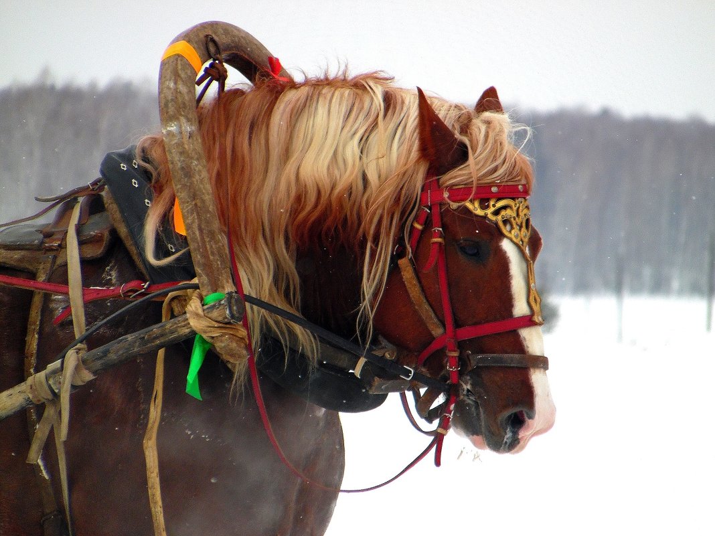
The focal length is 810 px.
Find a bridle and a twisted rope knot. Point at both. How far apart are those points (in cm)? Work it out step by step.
Bridle: pixel (448, 331), depth ≈ 162.4 cm
Twisted rope knot: pixel (217, 331), depth ≈ 151.9 cm
Gap in the image plane ≈ 44.2 cm
Depth gap = 162.4 - 151.9 = 10.5 cm
Total distance = √(gap in the image plane² + depth gap²) = √(44.2² + 10.5²) = 45.4 cm
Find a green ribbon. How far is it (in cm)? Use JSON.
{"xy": [199, 354], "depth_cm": 156.4}
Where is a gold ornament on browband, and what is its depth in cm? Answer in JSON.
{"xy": [517, 233], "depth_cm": 161.8}
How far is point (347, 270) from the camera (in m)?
1.70
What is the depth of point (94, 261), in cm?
168.3
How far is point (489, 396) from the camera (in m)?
1.62
